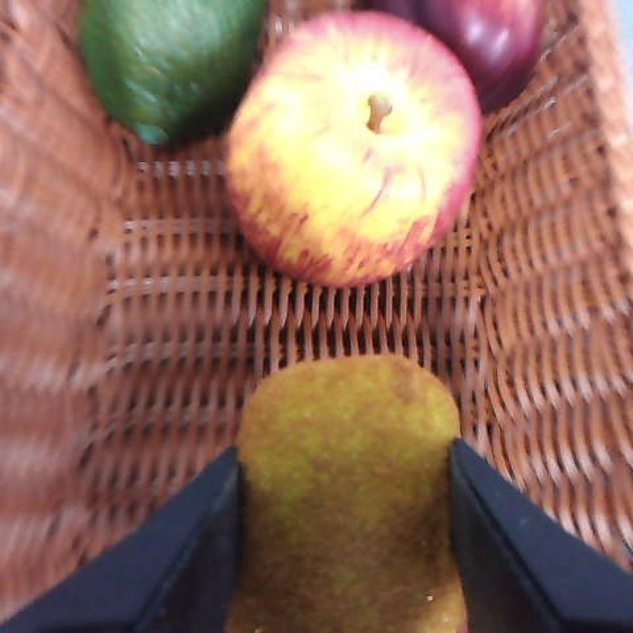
| estimated width of the red-yellow apple at [354, 145] (mm) | 64 |
| closer one (the kiwifruit at [348, 496], the green avocado at [165, 61]) | kiwifruit |
| farther item, the red-yellow apple at [354, 145] vs the dark red plum at [484, 41] | dark red plum |
